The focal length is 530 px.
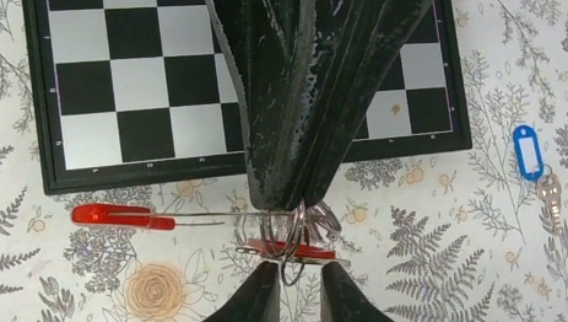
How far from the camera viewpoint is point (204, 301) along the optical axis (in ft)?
1.248

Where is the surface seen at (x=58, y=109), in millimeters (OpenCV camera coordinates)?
(-149, -33, 359)

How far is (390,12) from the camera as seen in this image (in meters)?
0.112

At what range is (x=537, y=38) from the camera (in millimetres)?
474

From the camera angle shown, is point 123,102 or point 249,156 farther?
point 123,102

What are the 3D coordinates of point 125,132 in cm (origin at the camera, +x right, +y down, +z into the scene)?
(-10.7, -1.9, 36.6)

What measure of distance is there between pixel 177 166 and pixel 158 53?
0.080 m

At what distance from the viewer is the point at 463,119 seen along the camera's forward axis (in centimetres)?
42.2

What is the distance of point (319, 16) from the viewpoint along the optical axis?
0.107m

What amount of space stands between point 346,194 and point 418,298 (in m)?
0.102

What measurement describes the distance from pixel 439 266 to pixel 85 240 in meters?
0.272

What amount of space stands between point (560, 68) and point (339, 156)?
0.430 meters

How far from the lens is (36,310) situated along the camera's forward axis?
356 mm

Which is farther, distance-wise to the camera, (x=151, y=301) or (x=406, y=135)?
(x=406, y=135)

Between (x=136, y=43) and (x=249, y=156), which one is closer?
(x=249, y=156)

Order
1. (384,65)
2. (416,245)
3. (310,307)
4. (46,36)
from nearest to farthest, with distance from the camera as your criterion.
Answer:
(384,65)
(46,36)
(310,307)
(416,245)

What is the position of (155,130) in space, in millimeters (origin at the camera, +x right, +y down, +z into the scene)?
(-88, -20, 370)

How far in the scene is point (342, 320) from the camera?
9.8 centimetres

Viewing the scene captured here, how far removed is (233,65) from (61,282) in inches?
11.19

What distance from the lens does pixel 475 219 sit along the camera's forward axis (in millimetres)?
435

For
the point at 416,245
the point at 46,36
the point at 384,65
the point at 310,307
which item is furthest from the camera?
the point at 416,245

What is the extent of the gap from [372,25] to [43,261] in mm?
324

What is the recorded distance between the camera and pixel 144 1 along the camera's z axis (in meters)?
0.382
